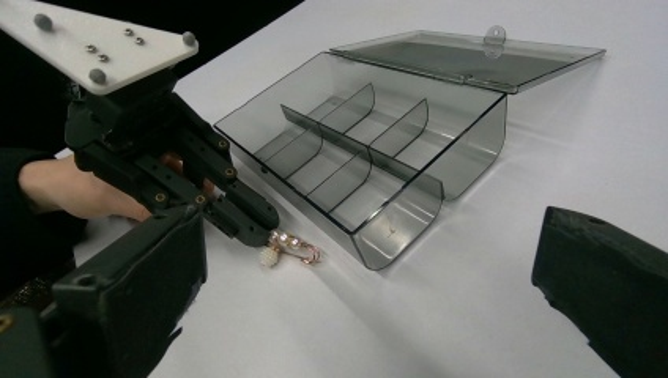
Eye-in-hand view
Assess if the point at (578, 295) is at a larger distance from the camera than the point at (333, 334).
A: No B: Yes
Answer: A
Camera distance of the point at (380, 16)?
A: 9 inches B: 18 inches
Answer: B
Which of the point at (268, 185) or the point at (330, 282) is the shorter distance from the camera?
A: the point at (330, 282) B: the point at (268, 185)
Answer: A
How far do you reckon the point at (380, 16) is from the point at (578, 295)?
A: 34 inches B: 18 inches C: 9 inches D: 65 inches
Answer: B
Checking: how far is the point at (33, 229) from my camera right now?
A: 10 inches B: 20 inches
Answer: A
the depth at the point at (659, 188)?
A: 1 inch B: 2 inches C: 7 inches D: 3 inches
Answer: C
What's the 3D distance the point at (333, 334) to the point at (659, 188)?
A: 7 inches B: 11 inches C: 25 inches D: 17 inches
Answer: A
